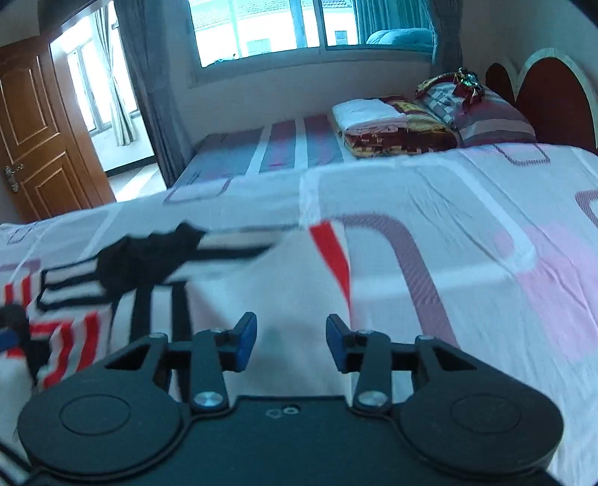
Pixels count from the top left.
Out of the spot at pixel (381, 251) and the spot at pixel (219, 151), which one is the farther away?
the spot at pixel (219, 151)
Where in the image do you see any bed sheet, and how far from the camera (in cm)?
(467, 239), 24.7 centimeters
